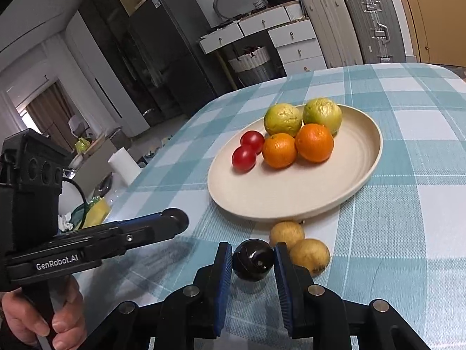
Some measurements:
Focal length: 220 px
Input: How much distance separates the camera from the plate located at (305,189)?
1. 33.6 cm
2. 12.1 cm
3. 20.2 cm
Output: 3
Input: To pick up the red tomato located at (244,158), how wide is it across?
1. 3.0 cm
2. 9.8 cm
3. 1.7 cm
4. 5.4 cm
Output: 1
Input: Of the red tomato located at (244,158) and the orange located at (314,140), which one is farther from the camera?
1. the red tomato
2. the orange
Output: 1
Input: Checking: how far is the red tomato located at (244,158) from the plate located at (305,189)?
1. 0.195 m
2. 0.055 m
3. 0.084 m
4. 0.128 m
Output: 3
